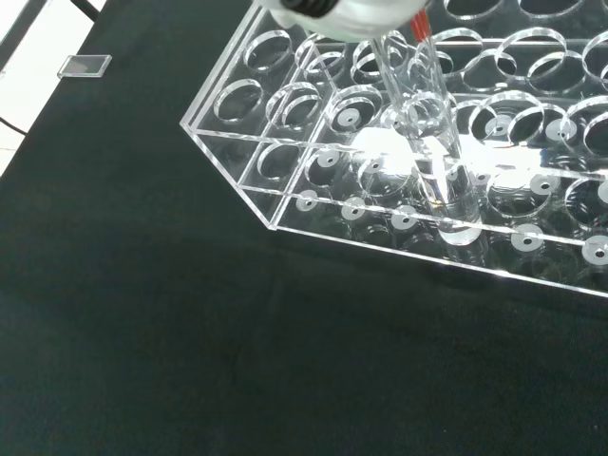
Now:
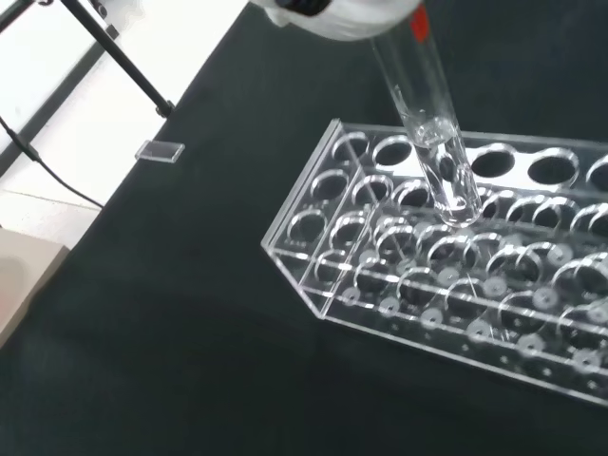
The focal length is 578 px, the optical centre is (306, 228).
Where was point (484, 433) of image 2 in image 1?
[477, 345]
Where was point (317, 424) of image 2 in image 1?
[271, 352]
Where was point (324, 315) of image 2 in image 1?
[276, 225]
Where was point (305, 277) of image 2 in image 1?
[246, 175]
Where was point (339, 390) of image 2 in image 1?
[297, 311]
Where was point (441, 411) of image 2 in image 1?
[422, 324]
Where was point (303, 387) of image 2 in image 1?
[254, 311]
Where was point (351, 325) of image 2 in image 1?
[311, 234]
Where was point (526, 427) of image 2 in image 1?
[531, 334]
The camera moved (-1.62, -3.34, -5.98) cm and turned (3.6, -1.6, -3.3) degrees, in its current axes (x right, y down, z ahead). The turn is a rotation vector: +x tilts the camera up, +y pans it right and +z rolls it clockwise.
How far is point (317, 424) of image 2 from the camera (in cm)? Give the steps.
Match in image 1: (271, 352)
Lens distortion: small
Corrected for the turn = (271, 352) rotated by (-3.6, 1.6, 3.3) degrees = (279, 389)
Parallax in x = 279 - 317 = -38 px
Pixels from centre = 279 - 306 = -27 px
Depth = (focal length * move right - pixels from centre * move ahead) / parallax = (578 * (-1.62) - (-27) * (-5.98)) / (-38) = (-936.36 - 161.46) / (-38) = -1097.82 / (-38) = 28.9 cm
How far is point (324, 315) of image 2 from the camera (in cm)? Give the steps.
Match in image 1: (276, 225)
Lens distortion: small
Corrected for the turn = (276, 225) rotated by (-3.6, 1.6, 3.3) degrees = (291, 260)
Parallax in y = 260 - 315 = -55 px
Pixels from centre = 260 - 228 = 32 px
Depth = (focal length * move down - pixels from centre * move ahead) / parallax = (578 * (-3.34) - 32 * (-5.98)) / (-55) = (-1930.52 - (-191.36)) / (-55) = -1739.16 / (-55) = 31.6 cm
